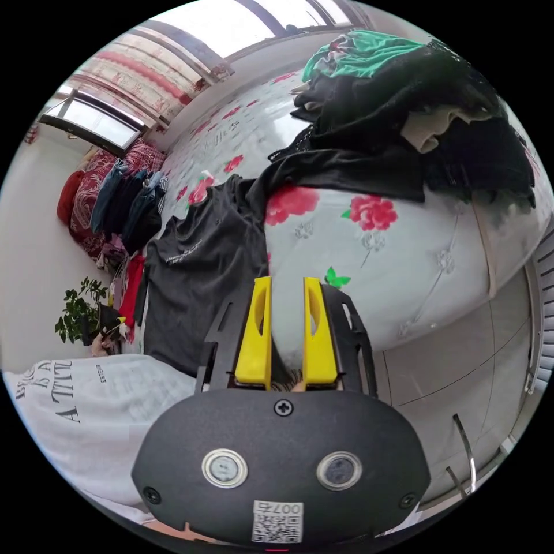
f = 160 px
Query: Which of the spot at (319, 174) and the spot at (242, 413) is at the front, depth-wise?
Result: the spot at (242, 413)
Query: Is it the spot at (220, 202) or the flowered bedspread at pixel (369, 259) that's farther from the camera?
Result: the spot at (220, 202)
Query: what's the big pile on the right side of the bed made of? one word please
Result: clothes
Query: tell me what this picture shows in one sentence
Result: a fisheye view of a bedroom where a black gripper with yellow fingers is held in front of a bed with a floral cover and dark clothes lying on it.
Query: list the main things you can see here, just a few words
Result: gripper, bed, clothes, plant, window, tiled floor
